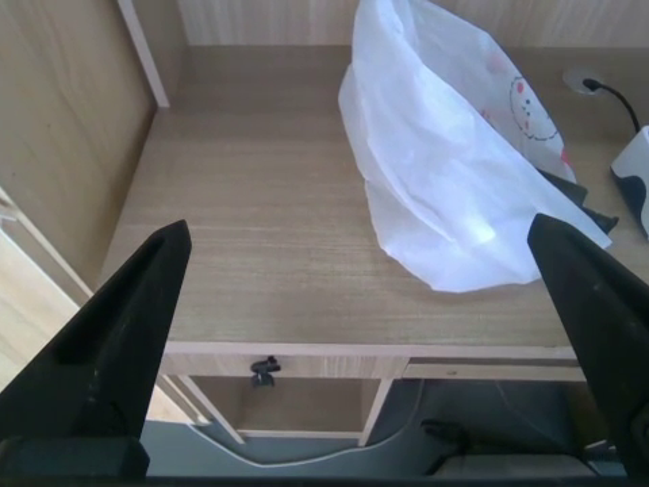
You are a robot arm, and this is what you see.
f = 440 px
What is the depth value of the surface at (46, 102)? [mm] 394mm
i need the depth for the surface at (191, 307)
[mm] 421mm
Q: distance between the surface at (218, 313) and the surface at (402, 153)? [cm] 22.4cm
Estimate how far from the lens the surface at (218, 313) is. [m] 0.417m
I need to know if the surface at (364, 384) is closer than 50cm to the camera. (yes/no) No
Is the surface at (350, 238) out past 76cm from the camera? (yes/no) No
